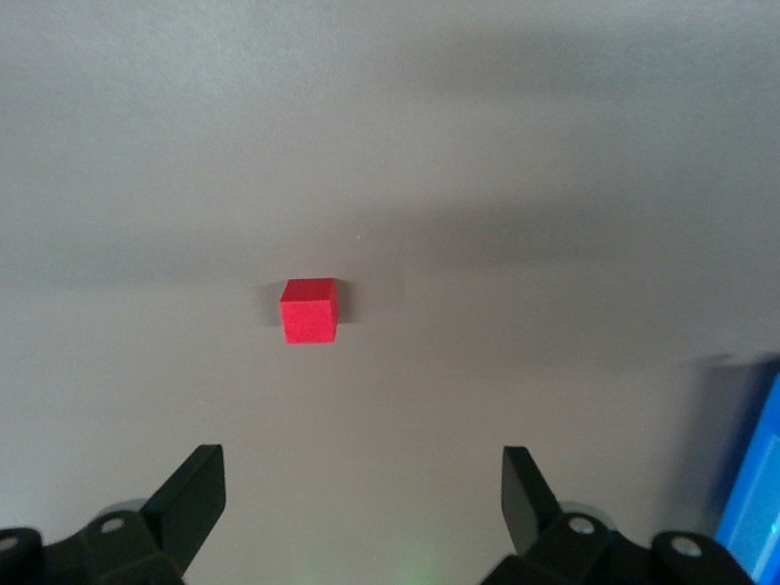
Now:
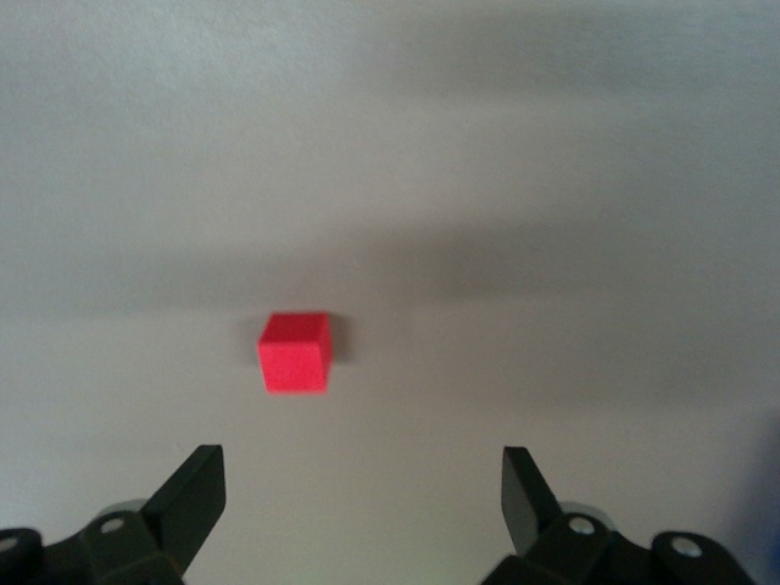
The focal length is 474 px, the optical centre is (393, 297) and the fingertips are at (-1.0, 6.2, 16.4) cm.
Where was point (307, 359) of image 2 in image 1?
[320, 315]
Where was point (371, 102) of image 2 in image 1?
[374, 106]
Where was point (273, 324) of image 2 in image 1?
[288, 288]
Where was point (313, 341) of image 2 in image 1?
[325, 300]
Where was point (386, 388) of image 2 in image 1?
[385, 343]
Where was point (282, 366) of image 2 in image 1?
[298, 320]
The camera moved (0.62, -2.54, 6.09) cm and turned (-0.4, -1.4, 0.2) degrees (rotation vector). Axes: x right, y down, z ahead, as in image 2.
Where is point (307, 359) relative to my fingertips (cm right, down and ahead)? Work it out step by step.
In image 1: (320, 315)
Lens distortion: small
With the camera's turn undone = (320, 315) rotated by (0.4, 1.4, -0.2) degrees = (332, 312)
Disparity in y = 312 - 359 = -47 px
Pixels from centre = 312 - 297 = 15 px
Depth = (focal length * move down - pixels from centre * move ahead) / disparity = (474 * (-2.54) - 15 * 6.09) / (-47) = (-1203.96 - 91.35) / (-47) = -1295.31 / (-47) = 27.6 cm
Right of the camera = (x - centre x) * depth / focal length = (307 - 393) * 27.6 / 474 = -5.0 cm
Down from the camera = (y - centre y) * depth / focal length = (359 - 297) * 27.6 / 474 = 3.6 cm
From the fingertips = (right, down, depth) - fingertips = (-5.0, 3.6, 27.6) - (-1.0, 6.2, 16.4) = (-4.0, -2.6, 11.2) cm
Would closing now pinch that exact spot? no
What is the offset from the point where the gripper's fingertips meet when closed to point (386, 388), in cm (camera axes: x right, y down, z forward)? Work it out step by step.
In image 1: (385, 343)
Lens distortion: small
With the camera's turn undone = (385, 343) rotated by (0.4, 1.4, -0.2) degrees = (397, 340)
Disparity in y = 340 - 388 = -48 px
Pixels from centre = 340 - 297 = 43 px
Depth = (focal length * move down - pixels from centre * move ahead) / disparity = (474 * (-2.54) - 43 * 6.09) / (-48) = (-1203.96 - 261.87) / (-48) = -1465.83 / (-48) = 30.5 cm
Right of the camera = (x - centre x) * depth / focal length = (386 - 393) * 30.5 / 474 = -0.5 cm
Down from the camera = (y - centre y) * depth / focal length = (388 - 297) * 30.5 / 474 = 5.9 cm
From the fingertips = (right, down, depth) - fingertips = (-0.5, 5.9, 30.5) - (-1.0, 6.2, 16.4) = (0.5, -0.3, 14.1) cm
Would closing now pinch that exact spot? no
